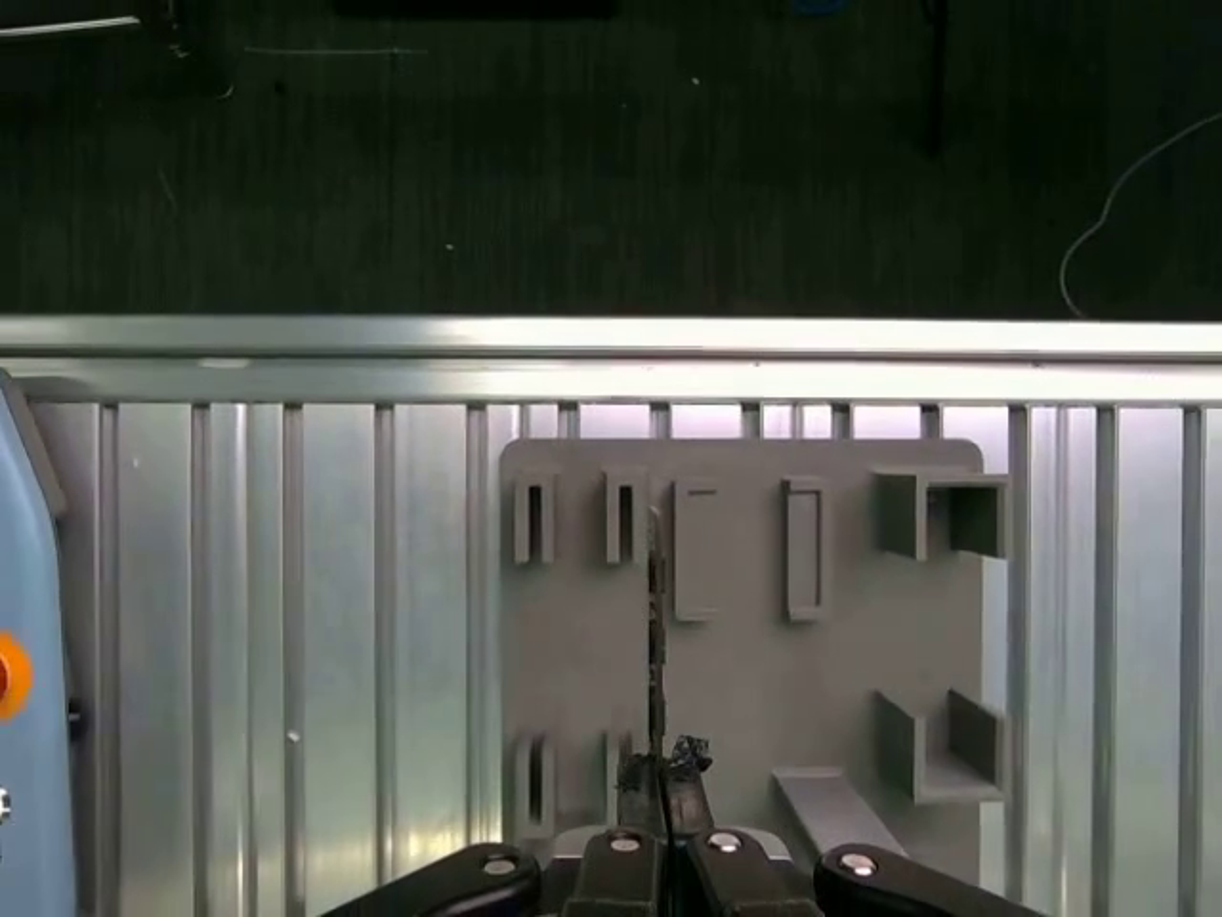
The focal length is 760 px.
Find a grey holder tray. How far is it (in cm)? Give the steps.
Pixel: (825, 558)
Endpoints: (505, 659), (980, 659)
Size in the image = 980 − 505 = 475 px
Actual size ≈ 20.4 cm
Distance from the camera = focal length × actual size ÷ size in the image = 760 × 20.4 ÷ 475 = 32.6 cm
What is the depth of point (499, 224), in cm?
112.1
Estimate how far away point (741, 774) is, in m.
0.32
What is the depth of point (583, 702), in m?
0.32
